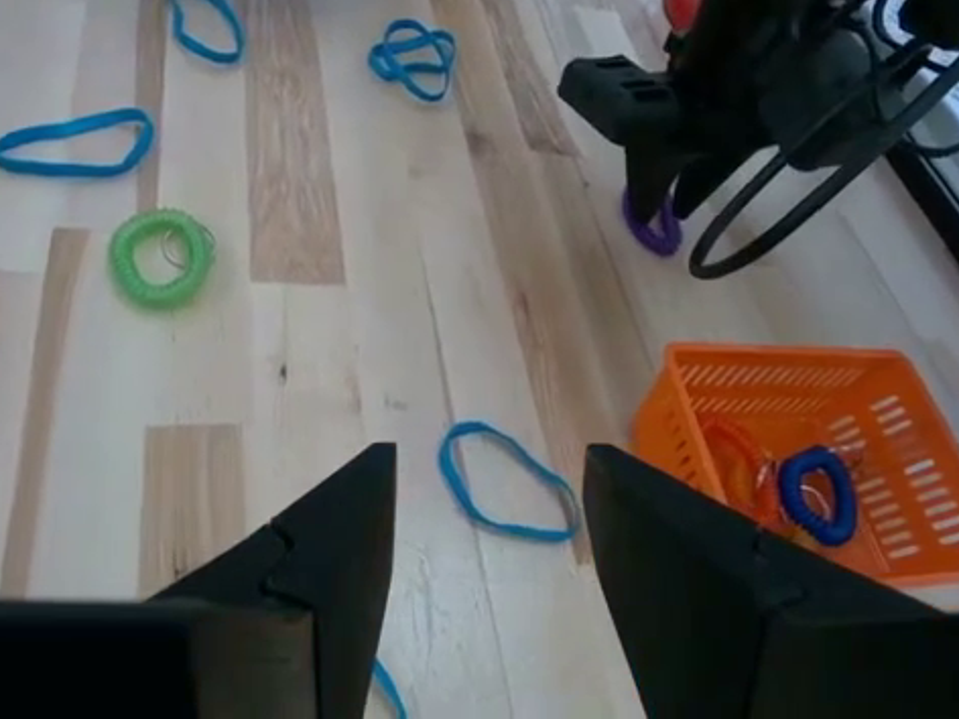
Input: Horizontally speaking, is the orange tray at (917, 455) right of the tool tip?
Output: yes
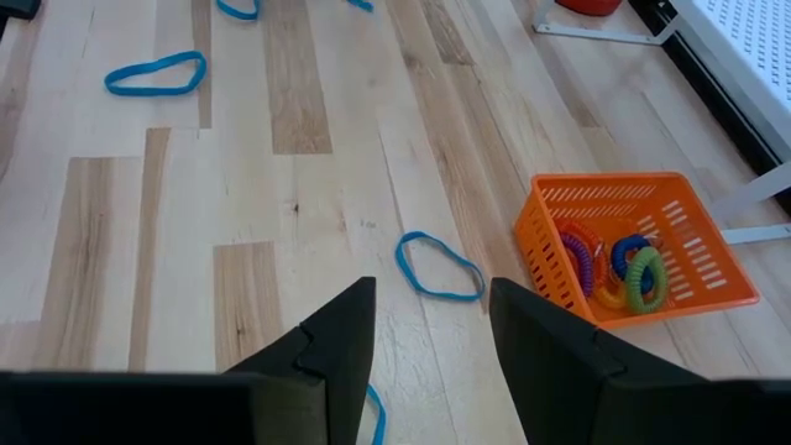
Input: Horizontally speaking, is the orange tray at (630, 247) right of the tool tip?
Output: yes
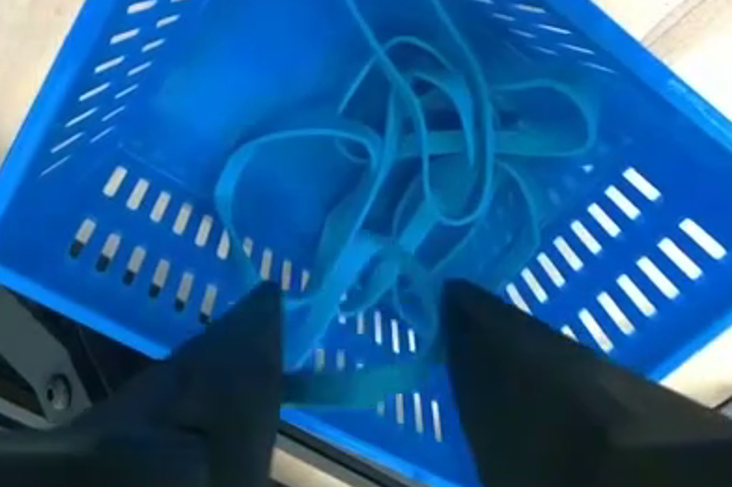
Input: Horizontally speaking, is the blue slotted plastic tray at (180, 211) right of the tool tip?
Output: no
